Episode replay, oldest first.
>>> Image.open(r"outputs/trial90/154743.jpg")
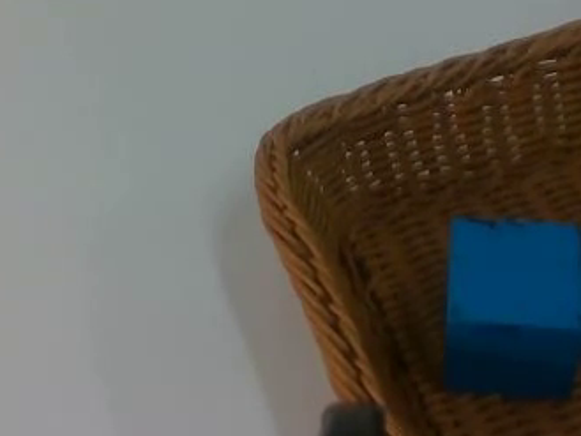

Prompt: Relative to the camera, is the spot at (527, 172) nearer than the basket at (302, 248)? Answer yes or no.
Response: no

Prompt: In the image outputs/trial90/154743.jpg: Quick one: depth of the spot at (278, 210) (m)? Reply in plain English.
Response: About 0.43 m.

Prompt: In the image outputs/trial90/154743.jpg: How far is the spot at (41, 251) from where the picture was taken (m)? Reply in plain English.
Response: Around 0.50 m.

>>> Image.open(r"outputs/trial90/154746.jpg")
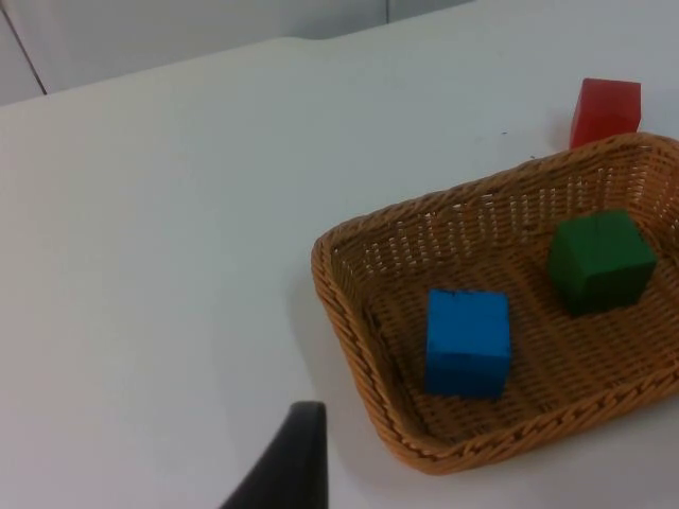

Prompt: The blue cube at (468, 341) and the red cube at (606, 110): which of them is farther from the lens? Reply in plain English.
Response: The more distant is the red cube.

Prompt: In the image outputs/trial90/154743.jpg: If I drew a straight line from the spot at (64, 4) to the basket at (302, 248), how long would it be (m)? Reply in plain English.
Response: roughly 0.27 m

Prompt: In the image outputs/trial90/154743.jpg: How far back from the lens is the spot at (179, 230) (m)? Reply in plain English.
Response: Roughly 0.50 m.

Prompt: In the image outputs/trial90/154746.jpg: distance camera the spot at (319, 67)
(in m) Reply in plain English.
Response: That's 0.71 m.

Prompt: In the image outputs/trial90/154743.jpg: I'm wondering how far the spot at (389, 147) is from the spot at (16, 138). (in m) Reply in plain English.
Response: I'd say 0.20 m.

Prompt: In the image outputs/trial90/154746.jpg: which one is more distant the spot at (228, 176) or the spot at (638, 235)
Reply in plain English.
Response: Farther: the spot at (228, 176)

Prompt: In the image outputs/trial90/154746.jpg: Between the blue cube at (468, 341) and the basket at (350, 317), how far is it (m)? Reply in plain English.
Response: I'd say 0.07 m.

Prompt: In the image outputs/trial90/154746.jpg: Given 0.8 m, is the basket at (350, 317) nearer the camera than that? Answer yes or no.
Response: yes

